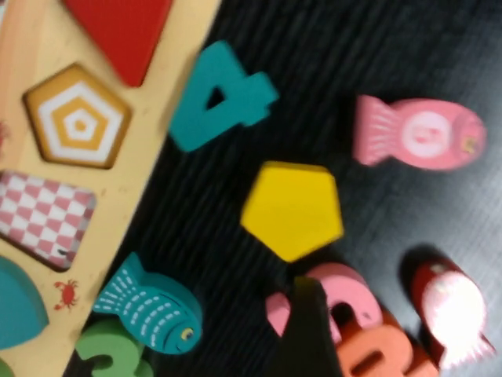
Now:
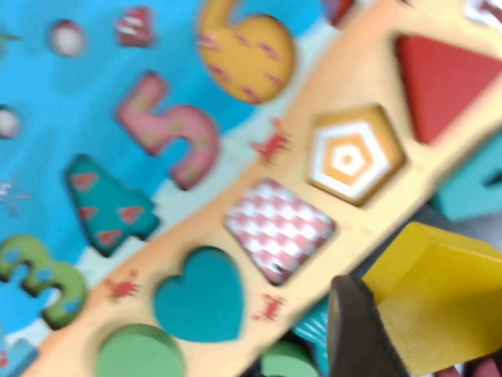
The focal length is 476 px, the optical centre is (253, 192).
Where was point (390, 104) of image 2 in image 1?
[86, 58]
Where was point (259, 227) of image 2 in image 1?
[26, 220]
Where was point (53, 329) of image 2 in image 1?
out of view
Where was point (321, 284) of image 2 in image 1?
[108, 255]
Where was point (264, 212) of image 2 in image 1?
[24, 203]
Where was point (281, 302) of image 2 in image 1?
[75, 285]
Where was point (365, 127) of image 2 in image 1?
[81, 88]
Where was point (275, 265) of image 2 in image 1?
[59, 251]
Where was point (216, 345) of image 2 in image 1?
[32, 345]
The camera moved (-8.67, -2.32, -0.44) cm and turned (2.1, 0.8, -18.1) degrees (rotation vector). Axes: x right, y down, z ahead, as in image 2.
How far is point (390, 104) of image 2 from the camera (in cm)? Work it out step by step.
Same point in image 1: (86, 58)
Lens distortion: small
With the camera's turn undone = (86, 58) rotated by (-2.1, -0.8, 18.1) degrees = (128, 30)
Parallax in x = 128 − 390 = -262 px
Pixels from centre = 128 − 253 = -125 px
Depth = (focal length × move right − pixels from centre × move ahead) ÷ parallax = (476 × (-8.67) − (-125) × (-0.44)) ÷ (-262) = (-4126.92 − 55) ÷ (-262) = -4181.92 ÷ (-262) = 16.0 cm
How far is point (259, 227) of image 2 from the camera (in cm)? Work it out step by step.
Same point in image 1: (26, 220)
Lens distortion: small
With the camera's turn undone = (26, 220) rotated by (-2.1, -0.8, 18.1) degrees = (18, 164)
Parallax in x = 18 − 259 = -241 px
Pixels from centre = 18 − 253 = -235 px
Depth = (focal length × move right − pixels from centre × move ahead) ÷ parallax = (476 × (-8.67) − (-235) × (-0.44)) ÷ (-241) = (-4126.92 − 103.4) ÷ (-241) = -4230.32 ÷ (-241) = 17.6 cm
